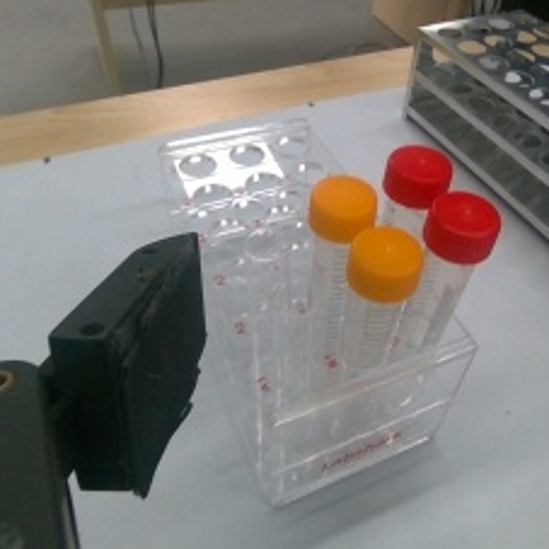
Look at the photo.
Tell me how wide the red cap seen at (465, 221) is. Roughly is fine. 19mm
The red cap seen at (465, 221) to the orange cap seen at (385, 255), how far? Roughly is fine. 25mm
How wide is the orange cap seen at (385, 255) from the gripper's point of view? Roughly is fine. 20mm
